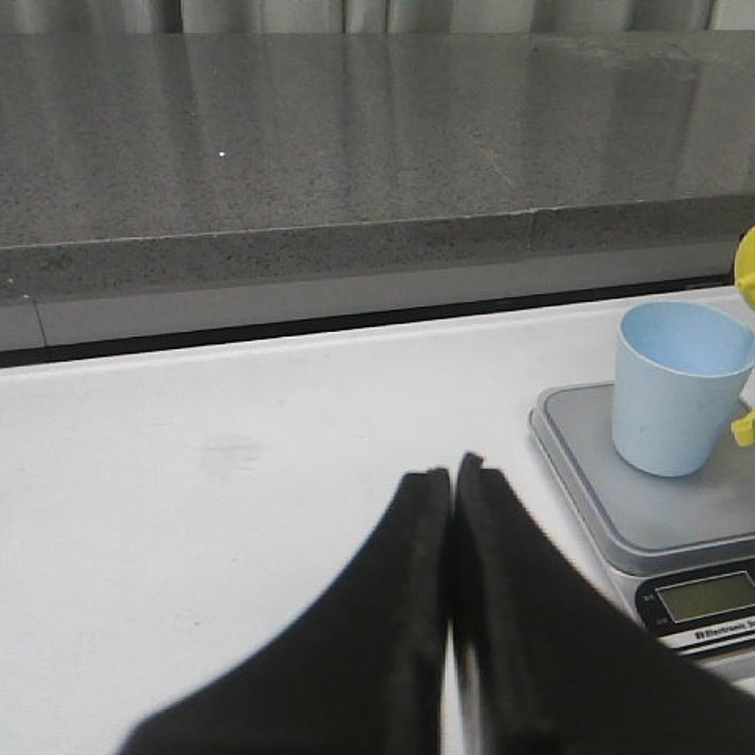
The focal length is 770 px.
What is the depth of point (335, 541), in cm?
44.4
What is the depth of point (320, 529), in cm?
45.1
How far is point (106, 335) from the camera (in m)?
0.58
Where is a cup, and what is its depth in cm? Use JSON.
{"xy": [686, 357], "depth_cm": 45.6}
